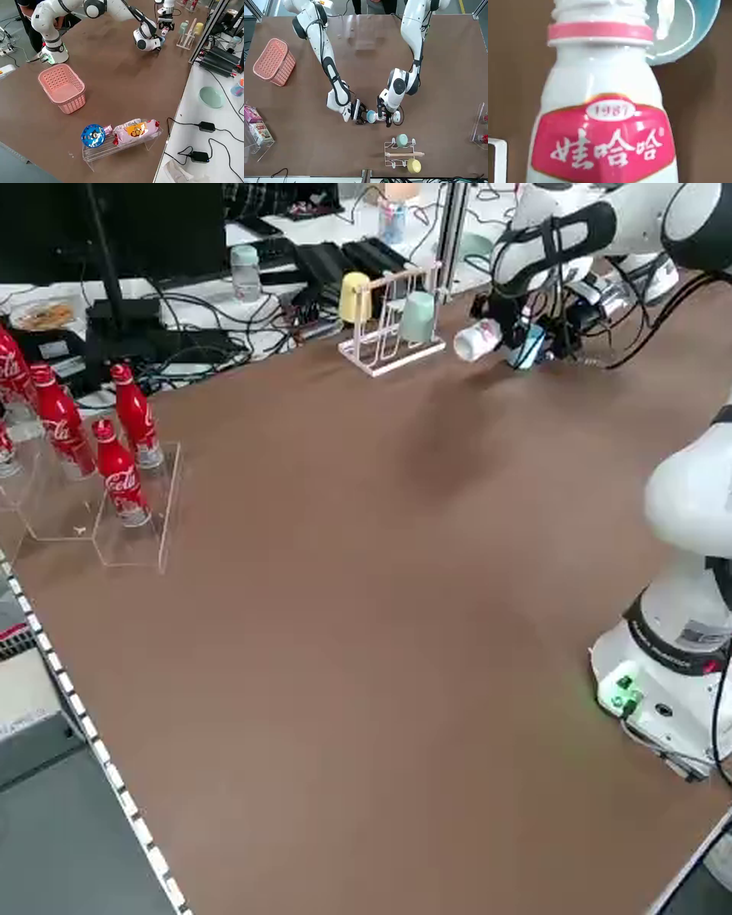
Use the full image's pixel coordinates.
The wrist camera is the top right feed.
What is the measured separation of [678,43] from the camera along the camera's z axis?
0.665 feet

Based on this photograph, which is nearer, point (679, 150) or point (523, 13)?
point (679, 150)

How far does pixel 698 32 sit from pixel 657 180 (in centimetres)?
9.9

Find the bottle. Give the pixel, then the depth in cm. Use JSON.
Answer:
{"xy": [601, 145], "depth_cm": 8.2}

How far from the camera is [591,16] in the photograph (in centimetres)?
9.1

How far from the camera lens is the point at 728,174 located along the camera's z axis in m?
0.20

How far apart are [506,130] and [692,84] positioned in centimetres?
18.1

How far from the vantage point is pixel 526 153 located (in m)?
0.26

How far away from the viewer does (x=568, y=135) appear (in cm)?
8.5

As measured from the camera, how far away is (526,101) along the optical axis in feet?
0.84

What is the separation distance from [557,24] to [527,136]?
0.18 metres

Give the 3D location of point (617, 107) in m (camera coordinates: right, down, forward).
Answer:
(0.003, 0.005, 0.085)

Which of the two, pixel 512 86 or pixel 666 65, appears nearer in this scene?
pixel 666 65

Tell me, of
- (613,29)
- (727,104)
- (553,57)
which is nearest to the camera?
(613,29)

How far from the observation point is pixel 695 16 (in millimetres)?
196

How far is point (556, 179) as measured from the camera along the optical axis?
86mm

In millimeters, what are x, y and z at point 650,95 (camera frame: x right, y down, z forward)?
(14, 2, 93)

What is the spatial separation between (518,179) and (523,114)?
64mm
